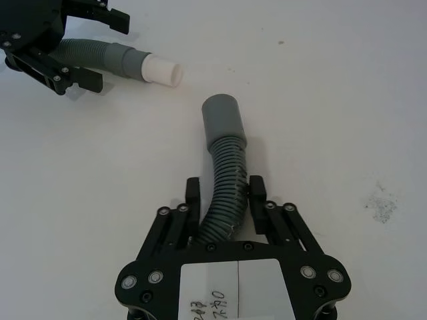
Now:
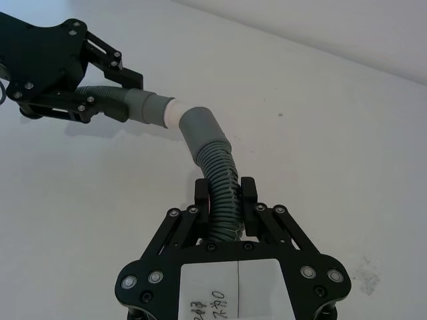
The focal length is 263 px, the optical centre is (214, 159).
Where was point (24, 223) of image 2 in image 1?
[9, 173]
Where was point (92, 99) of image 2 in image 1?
moved
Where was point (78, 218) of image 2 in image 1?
[64, 164]
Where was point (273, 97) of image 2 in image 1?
[271, 24]
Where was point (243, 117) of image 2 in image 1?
[238, 48]
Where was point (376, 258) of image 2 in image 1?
[392, 184]
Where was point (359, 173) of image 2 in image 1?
[372, 97]
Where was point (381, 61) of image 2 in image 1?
out of view
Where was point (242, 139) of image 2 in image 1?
[237, 71]
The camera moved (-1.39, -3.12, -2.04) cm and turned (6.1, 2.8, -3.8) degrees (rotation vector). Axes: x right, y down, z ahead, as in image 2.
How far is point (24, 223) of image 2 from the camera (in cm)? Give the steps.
In image 1: (9, 173)
Lens distortion: small
With the camera's turn undone = (9, 173) rotated by (-6.1, -2.8, 3.8) degrees = (-16, 188)
Parallax in x = -16 − 24 = -40 px
Pixels from centre = -16 − 214 = -230 px
Depth = (focal length × move right − pixels from centre × move ahead) ÷ parallax = (263 × (-1.39) − (-230) × (-2.04)) ÷ (-40) = (-365.57 − 469.2) ÷ (-40) = -834.77 ÷ (-40) = 20.9 cm
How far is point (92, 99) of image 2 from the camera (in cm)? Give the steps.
In image 1: it moved, so can't triangulate
Depth by eye ≈ 19.7 cm
